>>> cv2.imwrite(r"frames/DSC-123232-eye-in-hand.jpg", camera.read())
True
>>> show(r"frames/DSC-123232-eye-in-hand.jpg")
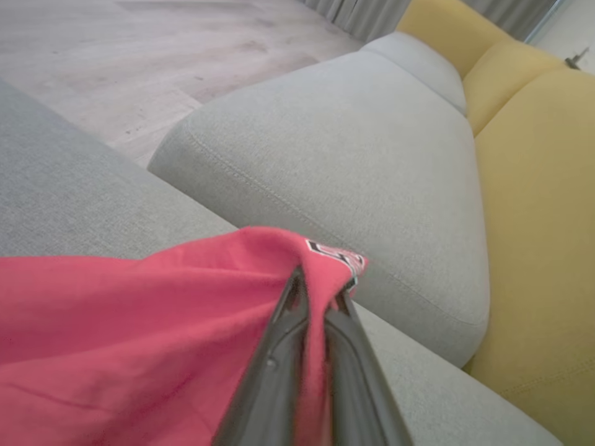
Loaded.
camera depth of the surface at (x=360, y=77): 85 centimetres
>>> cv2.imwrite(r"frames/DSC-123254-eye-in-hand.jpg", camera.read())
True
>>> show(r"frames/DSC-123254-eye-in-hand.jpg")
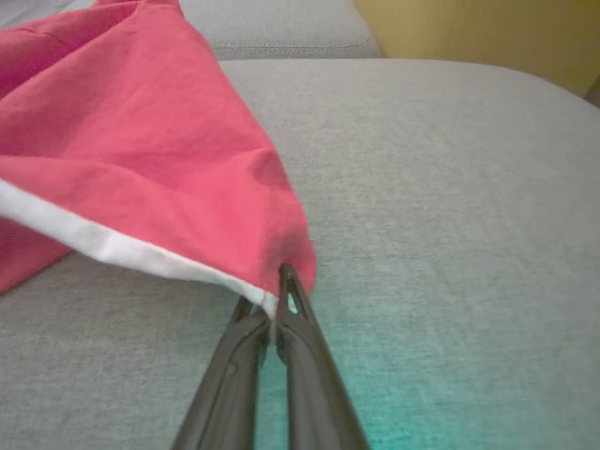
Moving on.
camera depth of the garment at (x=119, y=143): 14 centimetres
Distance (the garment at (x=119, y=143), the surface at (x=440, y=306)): 16 centimetres
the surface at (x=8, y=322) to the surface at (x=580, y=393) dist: 21 centimetres
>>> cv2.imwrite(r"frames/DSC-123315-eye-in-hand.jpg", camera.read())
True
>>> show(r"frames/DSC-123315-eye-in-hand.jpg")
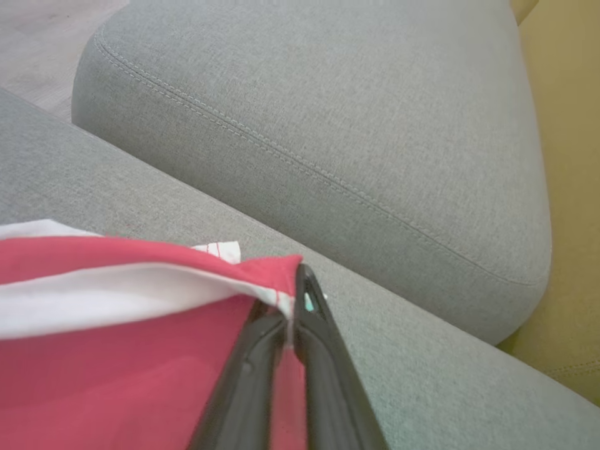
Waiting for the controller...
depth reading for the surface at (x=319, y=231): 31 centimetres
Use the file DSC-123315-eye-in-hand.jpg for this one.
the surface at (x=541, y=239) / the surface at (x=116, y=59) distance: 47 centimetres
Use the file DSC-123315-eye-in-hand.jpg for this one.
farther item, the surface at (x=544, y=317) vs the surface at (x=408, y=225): the surface at (x=544, y=317)
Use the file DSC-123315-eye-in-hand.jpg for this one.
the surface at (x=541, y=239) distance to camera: 35 centimetres
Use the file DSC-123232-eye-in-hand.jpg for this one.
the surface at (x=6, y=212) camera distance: 21 centimetres
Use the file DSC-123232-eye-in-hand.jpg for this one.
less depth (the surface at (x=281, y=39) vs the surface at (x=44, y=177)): the surface at (x=44, y=177)
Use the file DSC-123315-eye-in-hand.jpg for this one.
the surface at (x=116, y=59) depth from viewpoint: 28 centimetres
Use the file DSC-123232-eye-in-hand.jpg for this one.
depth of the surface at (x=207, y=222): 28 centimetres
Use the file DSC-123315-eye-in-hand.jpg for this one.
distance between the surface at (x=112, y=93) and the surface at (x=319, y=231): 23 centimetres
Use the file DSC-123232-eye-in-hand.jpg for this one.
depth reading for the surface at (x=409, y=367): 27 centimetres
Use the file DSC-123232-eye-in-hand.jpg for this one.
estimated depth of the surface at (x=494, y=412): 28 centimetres
